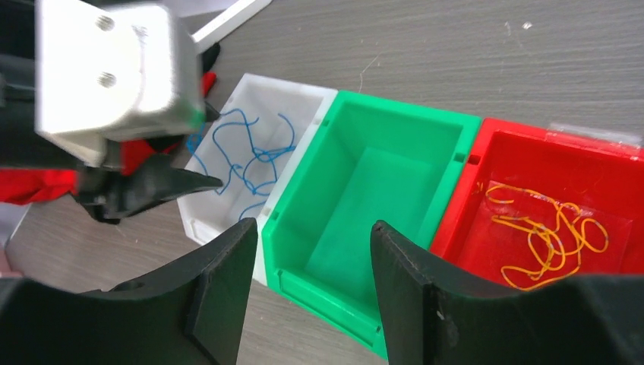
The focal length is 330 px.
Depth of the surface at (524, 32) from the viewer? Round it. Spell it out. thirty-three centimetres
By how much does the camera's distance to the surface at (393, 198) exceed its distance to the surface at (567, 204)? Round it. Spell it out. seven centimetres
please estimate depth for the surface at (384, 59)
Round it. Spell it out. thirty-nine centimetres
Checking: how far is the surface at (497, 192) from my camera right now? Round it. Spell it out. twenty-seven centimetres
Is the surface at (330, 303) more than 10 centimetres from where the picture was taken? yes
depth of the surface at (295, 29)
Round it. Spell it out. forty-eight centimetres
